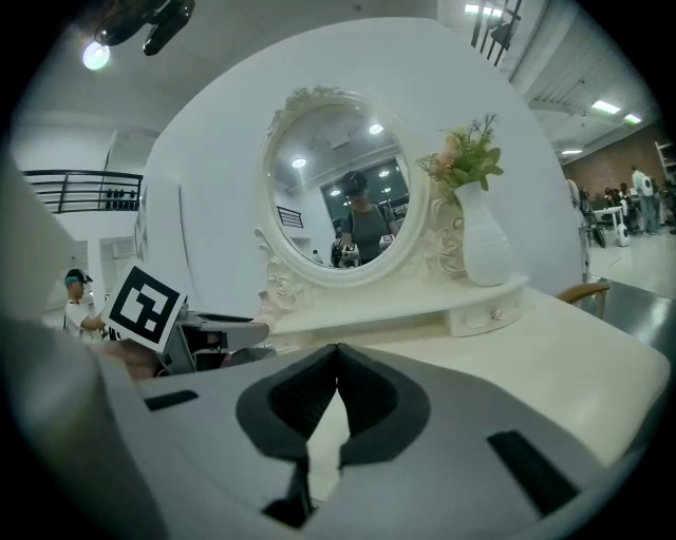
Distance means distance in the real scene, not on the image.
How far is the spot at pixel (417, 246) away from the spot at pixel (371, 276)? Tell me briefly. Roughly 14.2 centimetres.
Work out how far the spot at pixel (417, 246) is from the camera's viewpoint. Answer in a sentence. The camera is 36.9 centimetres from the spot at pixel (417, 246).
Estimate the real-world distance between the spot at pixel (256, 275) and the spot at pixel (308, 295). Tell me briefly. Straight line: 27.9 centimetres.
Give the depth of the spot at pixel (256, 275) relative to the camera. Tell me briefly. Close to 62.2 centimetres.
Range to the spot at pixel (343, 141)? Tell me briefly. Approximately 42.8 centimetres.
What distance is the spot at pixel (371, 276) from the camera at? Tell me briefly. Looks like 41.4 centimetres.
